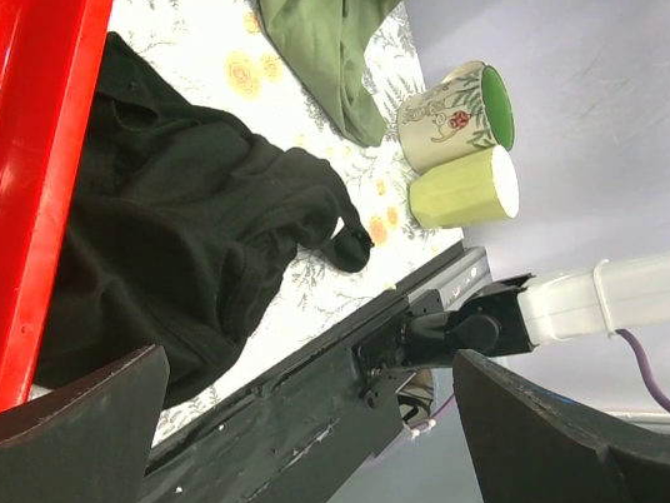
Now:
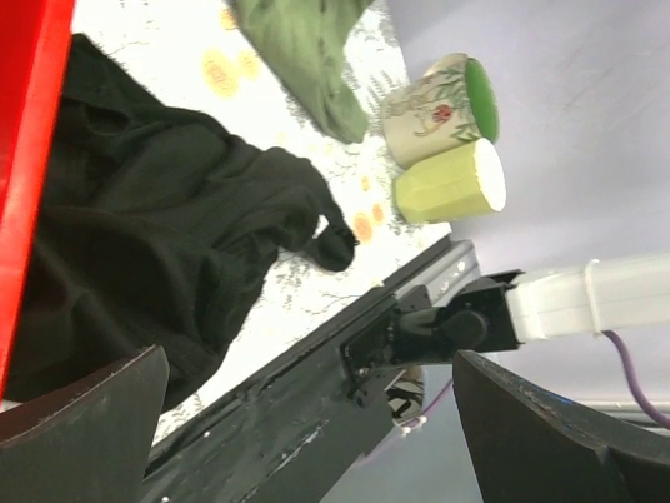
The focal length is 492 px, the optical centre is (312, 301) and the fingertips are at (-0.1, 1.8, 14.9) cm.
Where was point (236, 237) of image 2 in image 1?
[258, 232]
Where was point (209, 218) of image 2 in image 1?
[232, 213]
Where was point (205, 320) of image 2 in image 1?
[226, 312]
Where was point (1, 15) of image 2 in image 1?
[39, 14]
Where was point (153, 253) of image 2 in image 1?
[180, 243]
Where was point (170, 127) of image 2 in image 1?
[195, 124]
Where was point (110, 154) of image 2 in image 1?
[137, 149]
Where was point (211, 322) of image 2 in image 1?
[232, 314]
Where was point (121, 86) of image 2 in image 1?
[150, 84]
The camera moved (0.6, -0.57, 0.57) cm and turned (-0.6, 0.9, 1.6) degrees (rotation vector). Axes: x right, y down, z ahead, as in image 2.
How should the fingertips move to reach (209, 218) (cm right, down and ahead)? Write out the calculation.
Same point in image 1: (232, 213)
Lens distortion: small
Corrected for the turn = (232, 213) rotated by (0.6, -0.9, -1.6) degrees = (221, 210)
Parallax in x = 221 - 209 = 12 px
Pixels from centre = 221 - 312 = -91 px
Depth = (focal length * move right - pixels from centre * move ahead) / parallax = (492 * 0.6 - (-91) * 0.57) / 12 = (295.2 - (-51.87)) / 12 = 347.07 / 12 = 28.9 cm
Right of the camera = (x - centre x) * depth / focal length = (209 - 312) * 28.9 / 492 = -6.1 cm
Down from the camera = (y - centre y) * depth / focal length = (218 - 301) * 28.9 / 492 = -4.9 cm
From the fingertips = (right, down, depth) - fingertips = (-6.1, -4.9, 28.9) - (-0.1, 1.8, 14.9) = (-6.0, -6.7, 14.0) cm
Would closing now pinch that exact spot? no
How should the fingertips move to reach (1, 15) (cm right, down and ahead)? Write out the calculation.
Same point in image 1: (39, 14)
Lens distortion: small
Corrected for the turn = (39, 14) rotated by (0.6, -0.9, -1.6) degrees = (19, 12)
Parallax in x = 19 - 1 = 18 px
Pixels from centre = 19 - 312 = -293 px
Depth = (focal length * move right - pixels from centre * move ahead) / parallax = (492 * 0.6 - (-293) * 0.57) / 18 = (295.2 - (-167.01)) / 18 = 462.21 / 18 = 25.7 cm
Right of the camera ~ -16.5 cm
Down from the camera ~ -15.1 cm
From the fingertips = (right, down, depth) - fingertips = (-16.5, -15.1, 25.7) - (-0.1, 1.8, 14.9) = (-16.4, -16.9, 10.8) cm
Would closing now pinch that exact spot? no
